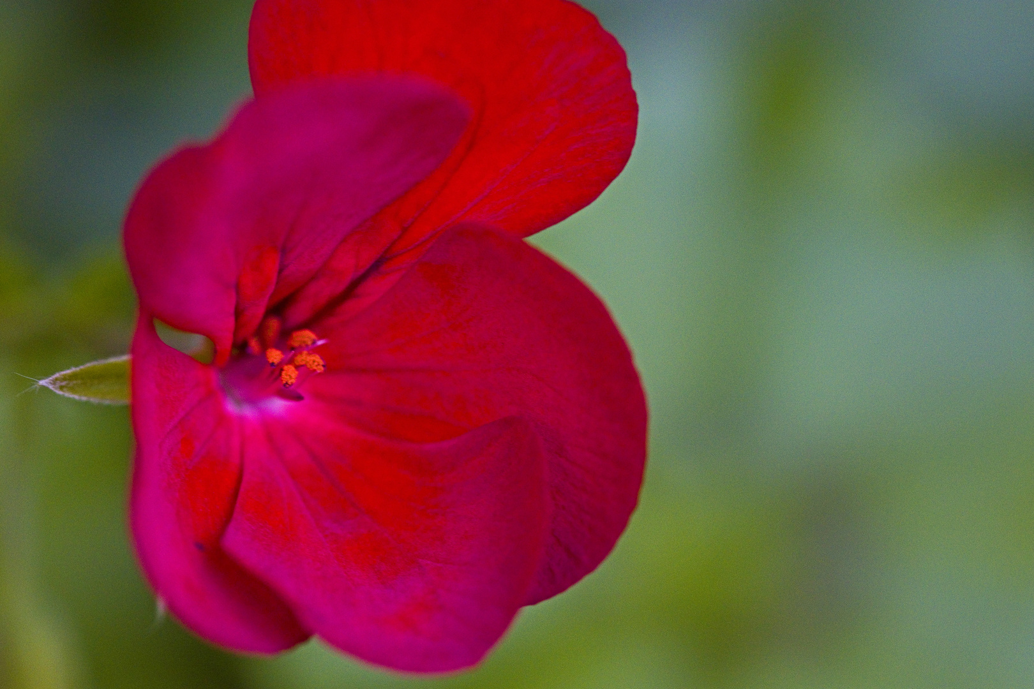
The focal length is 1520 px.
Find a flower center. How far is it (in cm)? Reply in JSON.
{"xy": [272, 366], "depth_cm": 12.0}
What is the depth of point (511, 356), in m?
0.113
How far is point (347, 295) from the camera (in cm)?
12.1
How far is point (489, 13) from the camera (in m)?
0.104
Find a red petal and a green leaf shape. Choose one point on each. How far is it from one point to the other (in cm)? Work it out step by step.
Red petal: at (495, 372), depth ≈ 11.5 cm
Green leaf shape: at (94, 381), depth ≈ 10.7 cm
Offset across the image ≈ 2.8 cm
Depth offset = 11.5 - 10.7 = 0.8 cm
Distance = √(offset across the image² + depth offset²) = √(2.8² + 0.8²) = 2.9 cm
